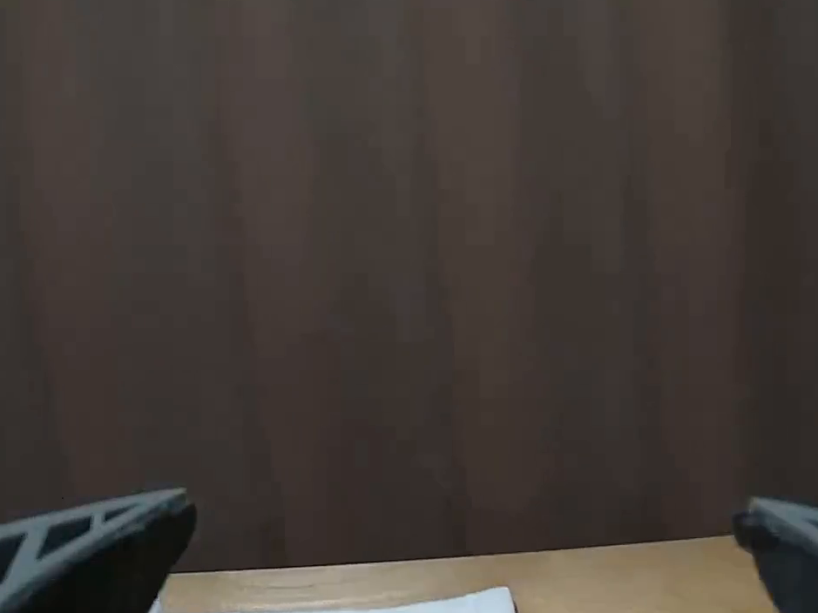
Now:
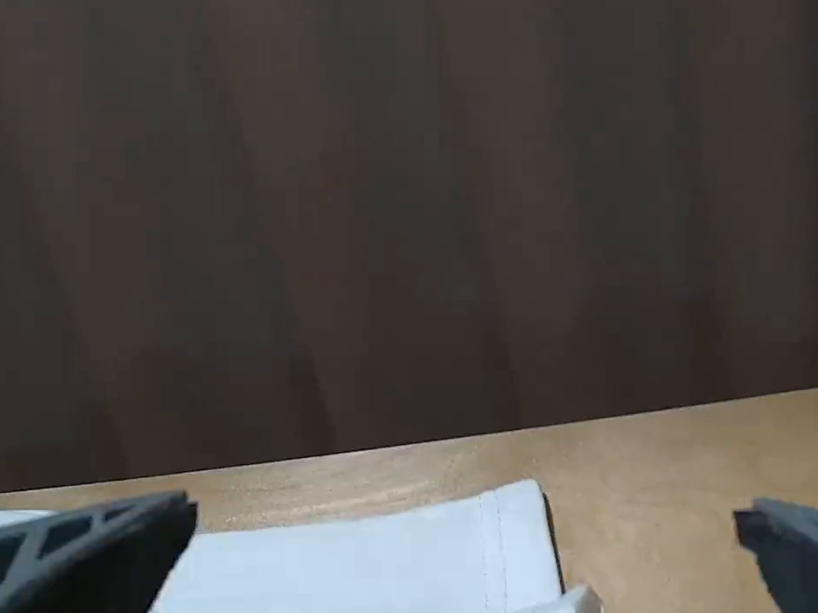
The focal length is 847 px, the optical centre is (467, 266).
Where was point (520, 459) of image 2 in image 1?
[490, 576]
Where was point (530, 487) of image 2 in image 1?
[503, 591]
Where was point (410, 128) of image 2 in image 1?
[400, 313]
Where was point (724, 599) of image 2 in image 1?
out of view
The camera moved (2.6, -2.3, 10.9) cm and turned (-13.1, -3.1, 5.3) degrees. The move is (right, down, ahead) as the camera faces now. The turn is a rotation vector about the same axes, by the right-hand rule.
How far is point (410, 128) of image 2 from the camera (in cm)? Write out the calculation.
Match in image 1: (400, 313)
Lens distortion: small
With the camera's turn undone = (400, 313) rotated by (13.1, 3.1, -5.3) degrees = (441, 122)
Disparity in x = 441 - 410 = 31 px
Pixels from centre = 441 - 467 = -26 px
Depth = (focal length * move right - pixels from centre * move ahead) / disparity = (847 * 2.6 - (-26) * 10.9) / 31 = (2202.2 - (-283.4)) / 31 = 2485.6 / 31 = 80.2 cm
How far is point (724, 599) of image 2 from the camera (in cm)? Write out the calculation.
Match in image 1: out of view, so can't triangulate
Depth ~ 25.4 cm
